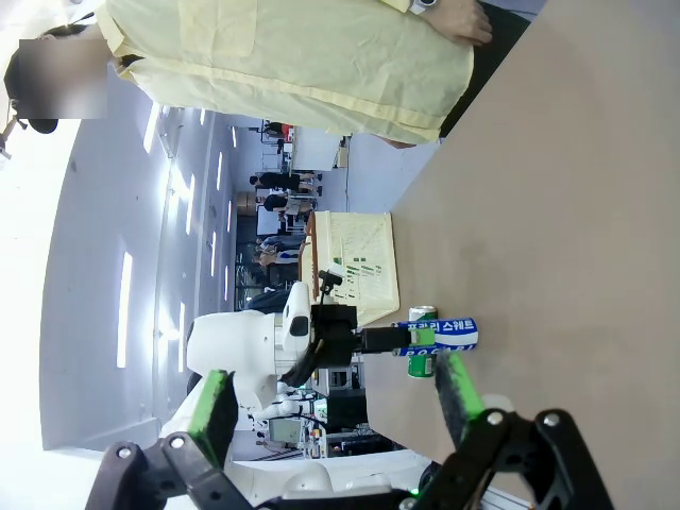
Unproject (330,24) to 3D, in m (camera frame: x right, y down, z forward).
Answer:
(-0.005, -0.352, 0.489)

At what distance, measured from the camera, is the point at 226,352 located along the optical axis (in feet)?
1.357

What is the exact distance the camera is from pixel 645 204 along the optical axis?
23.9 centimetres

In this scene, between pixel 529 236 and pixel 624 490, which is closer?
pixel 624 490

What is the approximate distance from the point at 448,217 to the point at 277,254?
168.30 inches

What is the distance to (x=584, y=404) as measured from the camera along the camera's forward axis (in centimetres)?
30.2

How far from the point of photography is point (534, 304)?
0.397m

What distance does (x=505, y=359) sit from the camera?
1.478ft

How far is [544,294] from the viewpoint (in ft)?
1.245

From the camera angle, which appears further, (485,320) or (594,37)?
(485,320)

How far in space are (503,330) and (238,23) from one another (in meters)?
0.562

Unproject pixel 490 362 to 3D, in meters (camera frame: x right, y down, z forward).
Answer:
(0.210, 0.129, 0.484)

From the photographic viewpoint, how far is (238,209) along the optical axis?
15.682ft

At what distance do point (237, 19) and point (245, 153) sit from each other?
4587 mm

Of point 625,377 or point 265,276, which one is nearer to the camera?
point 625,377

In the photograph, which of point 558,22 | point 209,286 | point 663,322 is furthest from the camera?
point 209,286

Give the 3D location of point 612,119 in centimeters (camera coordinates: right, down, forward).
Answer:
(24.5, -13.0, 26.1)

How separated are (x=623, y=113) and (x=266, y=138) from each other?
494.5 centimetres

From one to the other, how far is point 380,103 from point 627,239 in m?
0.450

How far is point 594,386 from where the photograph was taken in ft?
0.961

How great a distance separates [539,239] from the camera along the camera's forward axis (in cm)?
38.8

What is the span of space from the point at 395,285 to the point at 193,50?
613mm

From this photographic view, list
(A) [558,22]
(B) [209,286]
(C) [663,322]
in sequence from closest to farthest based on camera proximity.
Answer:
(C) [663,322], (A) [558,22], (B) [209,286]
